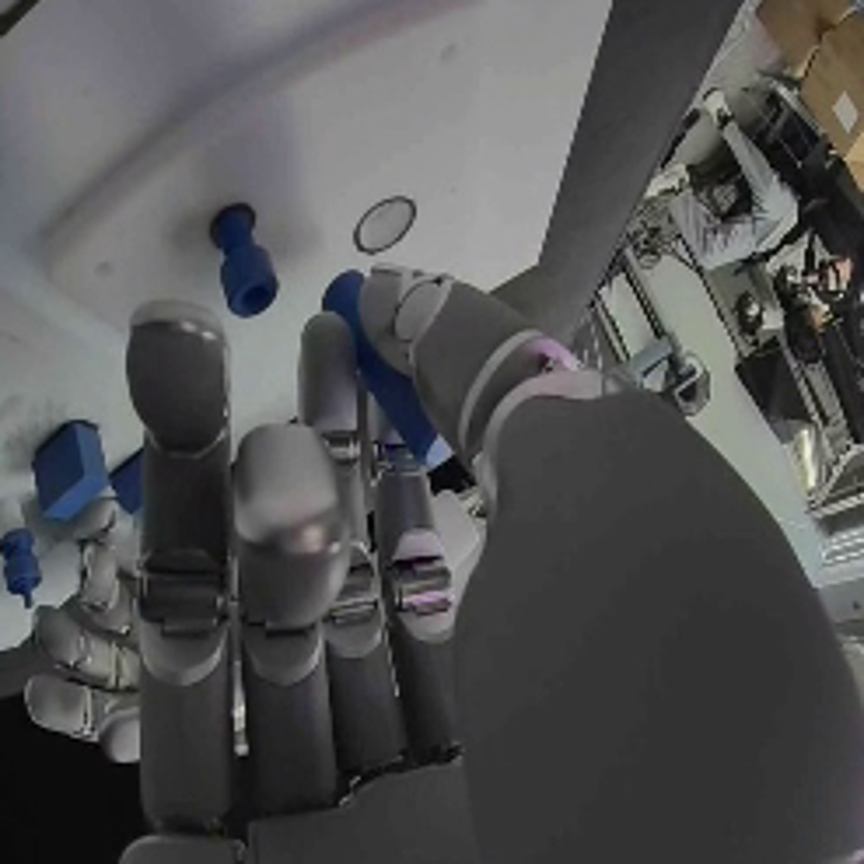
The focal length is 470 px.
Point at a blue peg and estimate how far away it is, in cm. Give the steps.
Pixel: (246, 264)
Endpoints: (230, 208), (257, 313)
Span in the image = √((257 - 230)² + (313 - 208)²) = 108 px
Real span ≈ 2.2 cm
Distance = focal length × real span / span in the image = 470 × 2.2 / 108 = 9.6 cm
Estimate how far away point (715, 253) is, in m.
2.035
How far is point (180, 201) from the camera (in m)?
0.084
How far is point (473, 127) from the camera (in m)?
0.127
